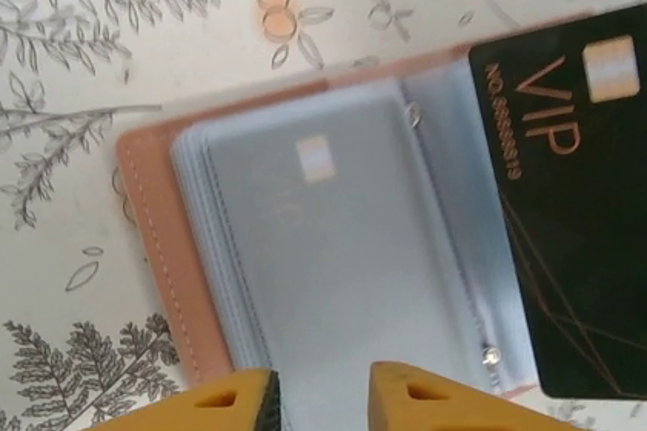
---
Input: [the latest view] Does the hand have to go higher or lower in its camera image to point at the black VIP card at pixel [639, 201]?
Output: Up.
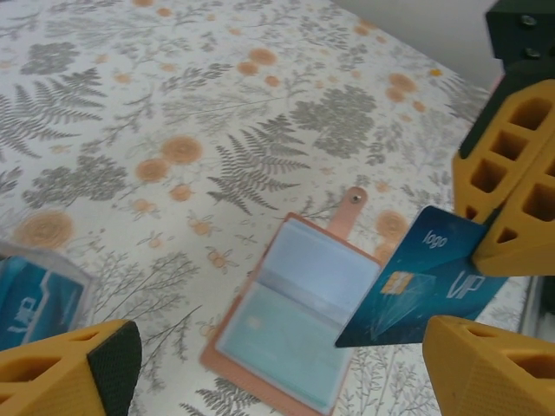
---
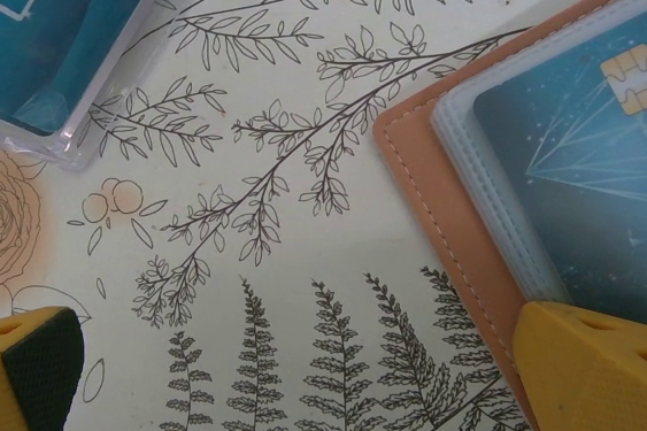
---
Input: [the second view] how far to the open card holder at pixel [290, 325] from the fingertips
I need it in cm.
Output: About 18.7 cm.
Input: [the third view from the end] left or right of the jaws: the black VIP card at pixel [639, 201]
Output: Right.
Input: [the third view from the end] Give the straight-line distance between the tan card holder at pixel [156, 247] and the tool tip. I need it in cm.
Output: About 6.9 cm.
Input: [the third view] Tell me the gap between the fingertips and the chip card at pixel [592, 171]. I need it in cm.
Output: About 6.6 cm.
